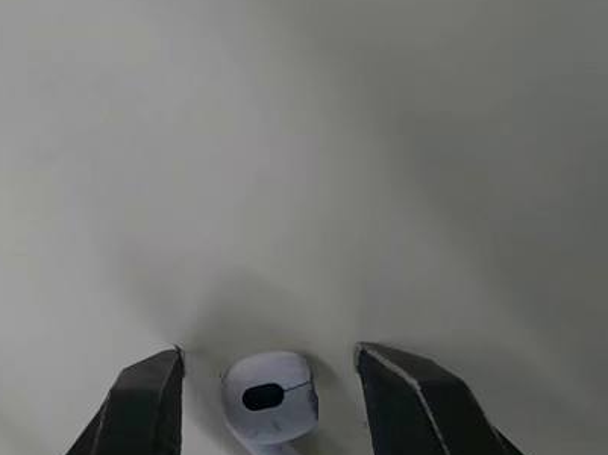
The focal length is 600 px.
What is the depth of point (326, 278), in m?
0.10
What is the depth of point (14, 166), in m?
0.10
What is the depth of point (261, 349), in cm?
10.6
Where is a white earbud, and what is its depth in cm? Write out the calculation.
Location: (267, 404)
Endpoints: (232, 430), (314, 425)
Size in the image = √((314 − 232)² + (430 − 425)²) = 82 px
True size ≈ 1.4 cm
Distance from the camera = focal length × true size ÷ size in the image = 600 × 1.4 ÷ 82 = 10.2 cm
